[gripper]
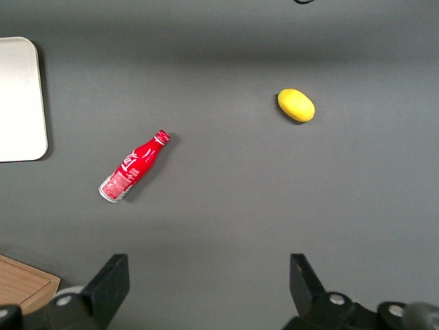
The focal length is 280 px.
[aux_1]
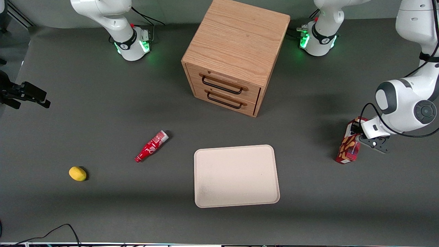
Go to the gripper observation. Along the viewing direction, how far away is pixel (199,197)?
approximately 23.7 inches
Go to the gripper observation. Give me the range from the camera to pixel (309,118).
approximately 21.4 inches
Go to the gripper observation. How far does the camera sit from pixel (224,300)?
approximately 25.1 inches
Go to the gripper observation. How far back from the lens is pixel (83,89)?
approximately 22.6 inches
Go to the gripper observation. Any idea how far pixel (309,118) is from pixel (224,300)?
approximately 17.1 inches
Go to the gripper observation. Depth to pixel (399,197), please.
approximately 23.7 inches
